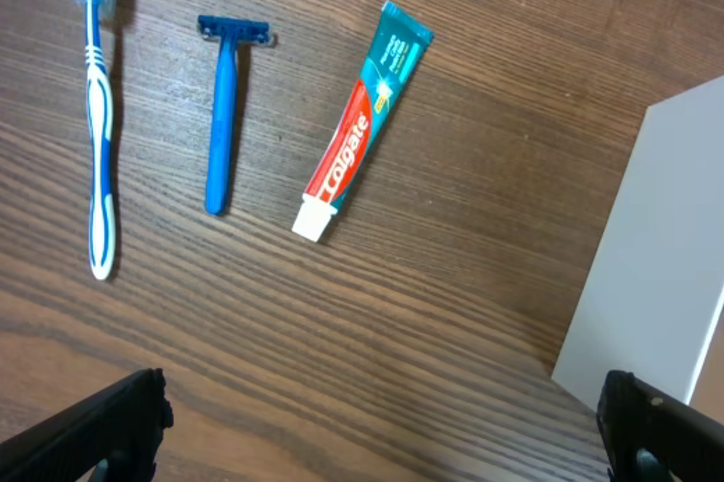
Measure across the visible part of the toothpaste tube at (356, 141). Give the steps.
Real size ≈ 14.2 cm
Edges: (314, 241), (410, 17)
Apparent size = √((410 − 314)² + (241 − 17)²) = 244 px
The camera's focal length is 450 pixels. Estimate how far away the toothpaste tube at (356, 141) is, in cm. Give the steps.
Depth = focal length × real size ÷ apparent size = 450 × 14.2 ÷ 244 = 26.2 cm
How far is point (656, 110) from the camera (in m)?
0.273
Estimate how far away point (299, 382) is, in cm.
27.1
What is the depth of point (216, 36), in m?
0.265
